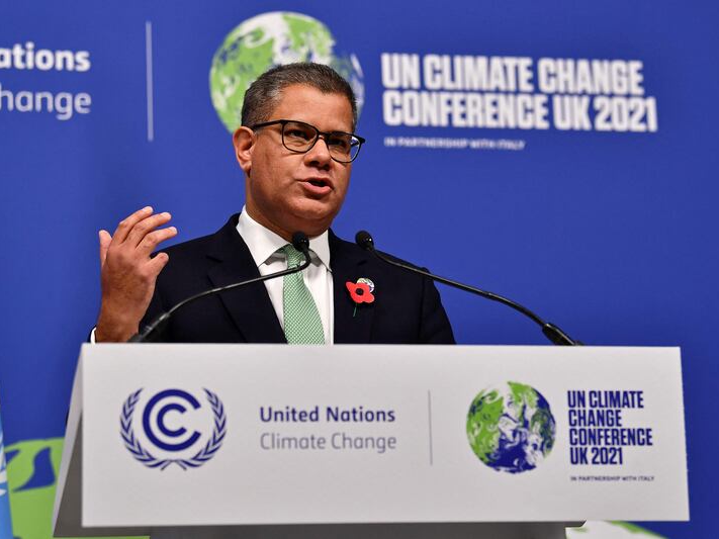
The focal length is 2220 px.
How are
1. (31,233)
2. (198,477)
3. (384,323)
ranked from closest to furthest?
(198,477) < (384,323) < (31,233)

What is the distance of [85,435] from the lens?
3.03 metres

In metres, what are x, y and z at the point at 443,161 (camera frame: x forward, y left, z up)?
(6.90, -0.26, 0.34)

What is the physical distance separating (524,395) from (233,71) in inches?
135

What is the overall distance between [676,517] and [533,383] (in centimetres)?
32

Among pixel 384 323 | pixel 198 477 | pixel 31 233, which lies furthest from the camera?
pixel 31 233

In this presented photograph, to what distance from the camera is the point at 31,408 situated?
607 cm

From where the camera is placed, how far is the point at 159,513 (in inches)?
120

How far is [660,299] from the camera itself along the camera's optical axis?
700 cm

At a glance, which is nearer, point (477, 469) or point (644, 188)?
point (477, 469)

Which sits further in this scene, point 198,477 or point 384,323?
point 384,323

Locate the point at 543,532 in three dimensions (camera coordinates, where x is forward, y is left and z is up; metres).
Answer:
(3.50, -0.29, -0.41)

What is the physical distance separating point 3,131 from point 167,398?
10.9 ft

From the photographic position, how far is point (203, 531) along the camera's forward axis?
3253 mm

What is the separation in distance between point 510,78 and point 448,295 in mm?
765

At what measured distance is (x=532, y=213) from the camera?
275 inches

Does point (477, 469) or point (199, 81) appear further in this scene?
point (199, 81)

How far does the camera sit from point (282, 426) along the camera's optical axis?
10.5 ft

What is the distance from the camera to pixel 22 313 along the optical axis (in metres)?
6.15

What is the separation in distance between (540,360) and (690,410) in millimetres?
3546

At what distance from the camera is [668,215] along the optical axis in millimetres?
7120

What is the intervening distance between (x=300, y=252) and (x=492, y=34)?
2624 mm

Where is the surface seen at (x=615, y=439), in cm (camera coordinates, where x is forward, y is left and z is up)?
(339, -39, -26)
